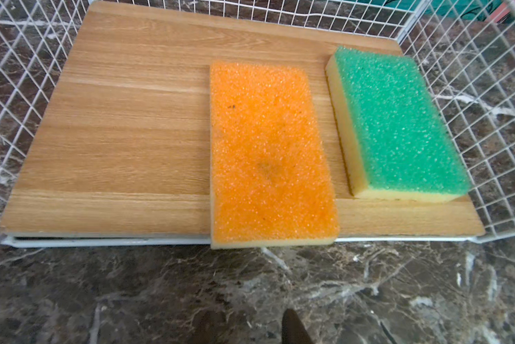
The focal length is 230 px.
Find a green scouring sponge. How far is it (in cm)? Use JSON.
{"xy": [403, 162], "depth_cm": 14.7}
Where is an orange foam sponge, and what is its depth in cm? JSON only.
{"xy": [271, 184], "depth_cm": 12.9}
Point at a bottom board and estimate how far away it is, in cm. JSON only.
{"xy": [114, 177], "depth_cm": 13.7}
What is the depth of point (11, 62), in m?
0.179
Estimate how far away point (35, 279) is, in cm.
12.5
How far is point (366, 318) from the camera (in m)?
0.140
